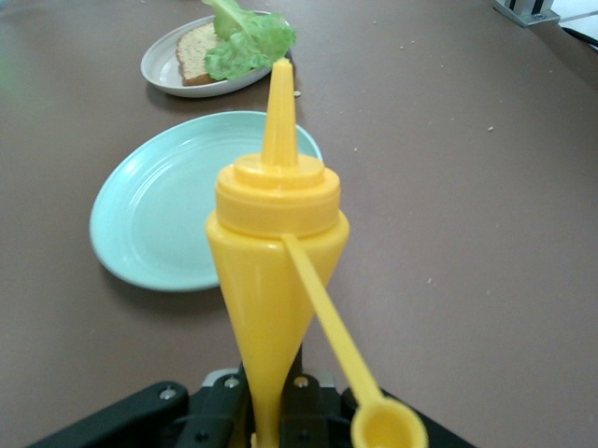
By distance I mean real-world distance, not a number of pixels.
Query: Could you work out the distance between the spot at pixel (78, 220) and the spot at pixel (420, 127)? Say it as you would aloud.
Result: three hundred thirty-five millimetres
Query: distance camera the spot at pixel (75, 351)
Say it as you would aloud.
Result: two hundred fifty-five millimetres
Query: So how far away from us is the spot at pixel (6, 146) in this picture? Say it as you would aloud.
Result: four hundred thirty-eight millimetres
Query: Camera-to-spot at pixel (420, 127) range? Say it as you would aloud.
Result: three hundred forty-four millimetres
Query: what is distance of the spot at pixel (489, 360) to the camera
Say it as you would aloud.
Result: two hundred ten millimetres
